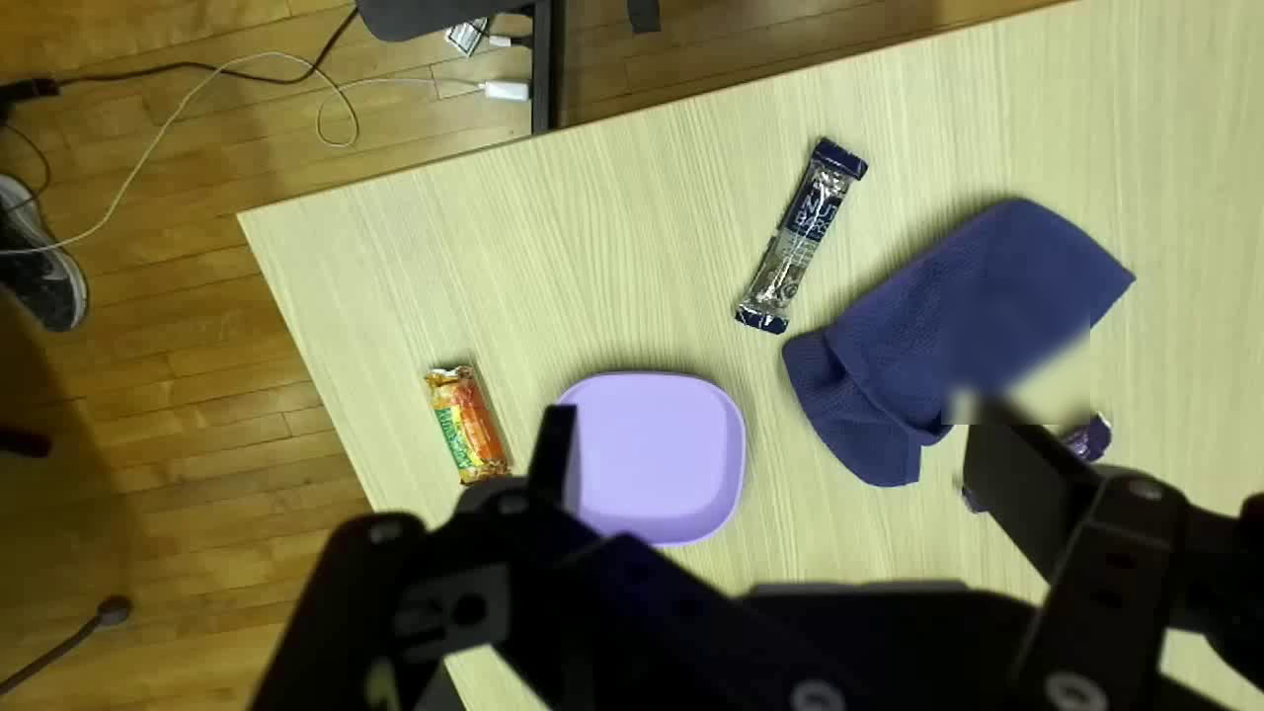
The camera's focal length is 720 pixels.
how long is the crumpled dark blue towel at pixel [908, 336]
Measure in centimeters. approx. 27.5 cm
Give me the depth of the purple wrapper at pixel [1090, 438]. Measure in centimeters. approx. 66.4 cm
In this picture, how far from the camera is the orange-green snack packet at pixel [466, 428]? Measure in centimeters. approx. 65.6 cm
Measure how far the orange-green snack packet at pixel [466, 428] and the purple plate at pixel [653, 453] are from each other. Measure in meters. approx. 0.177 m
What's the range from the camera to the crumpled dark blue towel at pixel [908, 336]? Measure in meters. approx. 0.603 m
